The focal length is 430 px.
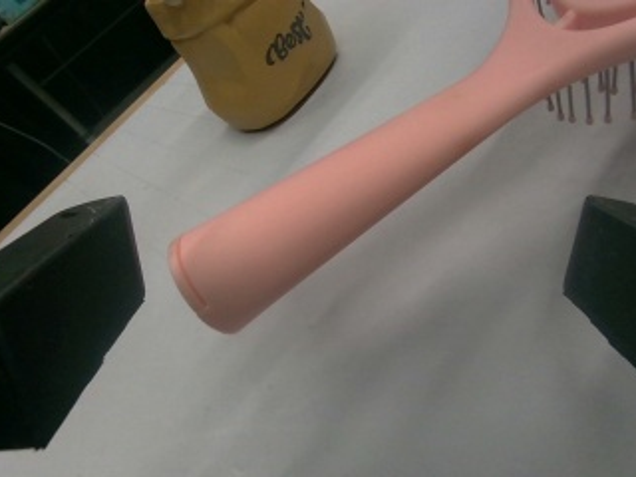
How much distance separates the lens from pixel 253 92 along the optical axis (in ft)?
0.744

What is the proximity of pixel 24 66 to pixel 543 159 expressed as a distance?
5.365 feet

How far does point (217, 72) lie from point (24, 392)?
197mm

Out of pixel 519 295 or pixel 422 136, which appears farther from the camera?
pixel 519 295

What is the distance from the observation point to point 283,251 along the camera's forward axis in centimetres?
9.8

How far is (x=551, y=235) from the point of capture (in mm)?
124

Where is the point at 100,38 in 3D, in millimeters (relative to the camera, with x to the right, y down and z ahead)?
(-738, -679, 1482)

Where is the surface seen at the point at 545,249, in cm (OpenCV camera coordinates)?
(6.6, 0.3, 12.3)

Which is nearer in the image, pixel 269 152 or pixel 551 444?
pixel 551 444

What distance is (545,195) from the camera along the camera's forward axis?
133 millimetres

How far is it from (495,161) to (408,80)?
0.079 metres

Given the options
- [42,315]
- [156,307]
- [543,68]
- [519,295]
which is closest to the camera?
[42,315]

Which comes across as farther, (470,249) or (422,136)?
(470,249)

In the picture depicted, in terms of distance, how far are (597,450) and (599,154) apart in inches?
3.50

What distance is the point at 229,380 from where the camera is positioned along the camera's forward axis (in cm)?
15.1

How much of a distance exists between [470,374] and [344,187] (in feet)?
0.197

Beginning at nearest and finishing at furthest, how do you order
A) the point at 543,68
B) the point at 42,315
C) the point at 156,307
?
the point at 42,315 → the point at 543,68 → the point at 156,307

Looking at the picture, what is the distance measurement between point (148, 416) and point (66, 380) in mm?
104

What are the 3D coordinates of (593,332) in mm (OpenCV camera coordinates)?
(68, 23, 103)

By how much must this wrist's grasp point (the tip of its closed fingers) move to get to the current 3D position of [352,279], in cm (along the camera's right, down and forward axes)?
(0.4, 1.9, 4.4)

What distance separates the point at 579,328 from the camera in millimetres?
105

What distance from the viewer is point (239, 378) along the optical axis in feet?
0.490

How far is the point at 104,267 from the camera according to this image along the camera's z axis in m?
0.079

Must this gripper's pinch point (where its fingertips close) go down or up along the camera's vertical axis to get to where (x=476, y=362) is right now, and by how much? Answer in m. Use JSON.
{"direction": "down", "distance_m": 0.038}

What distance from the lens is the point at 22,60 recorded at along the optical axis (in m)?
1.347

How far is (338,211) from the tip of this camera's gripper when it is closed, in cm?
1.0

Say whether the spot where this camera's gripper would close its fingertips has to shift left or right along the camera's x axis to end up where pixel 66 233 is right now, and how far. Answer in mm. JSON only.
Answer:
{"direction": "left", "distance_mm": 51}
